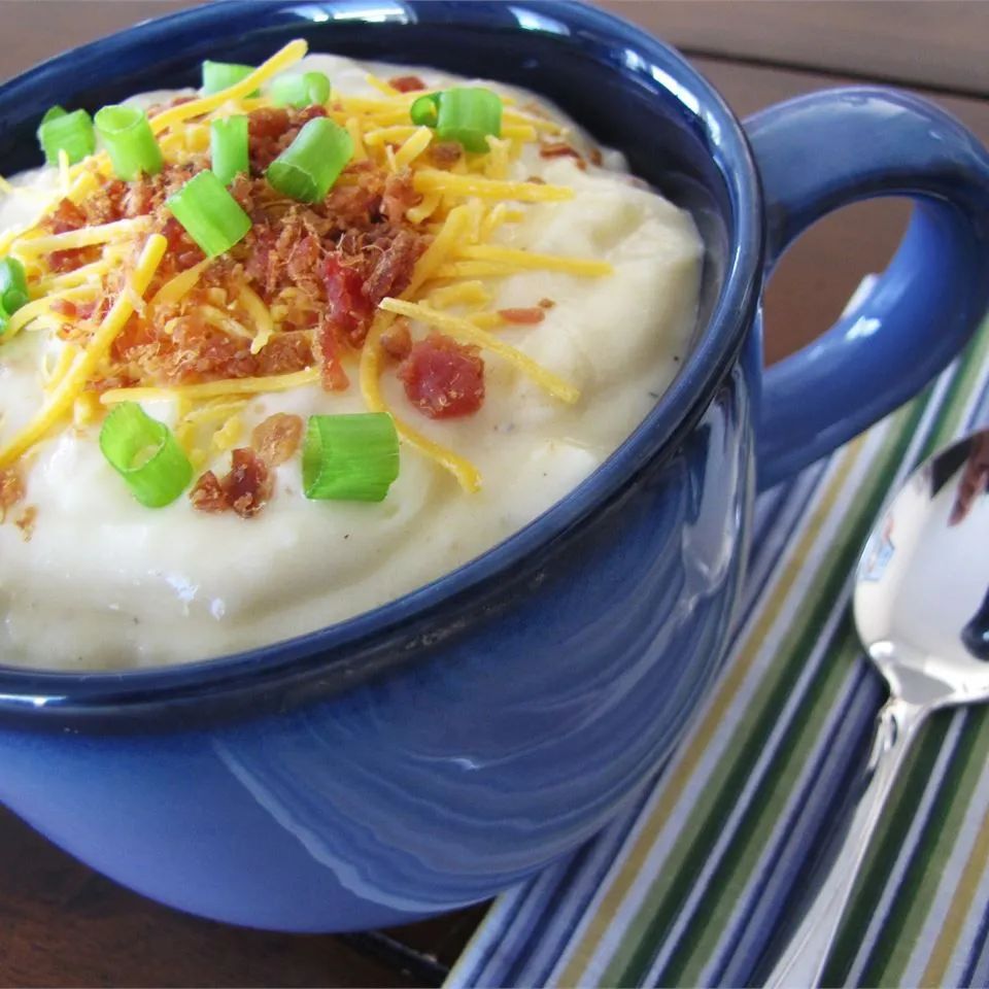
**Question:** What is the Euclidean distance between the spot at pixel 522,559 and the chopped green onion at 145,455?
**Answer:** 6.2 centimetres

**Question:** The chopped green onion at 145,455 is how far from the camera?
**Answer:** 22.1 centimetres

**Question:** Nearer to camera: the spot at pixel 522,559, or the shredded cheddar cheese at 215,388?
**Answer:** The spot at pixel 522,559

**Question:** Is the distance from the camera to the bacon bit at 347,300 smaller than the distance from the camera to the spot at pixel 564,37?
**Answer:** Yes

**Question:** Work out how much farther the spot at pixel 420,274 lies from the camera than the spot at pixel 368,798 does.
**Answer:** 3.5 centimetres

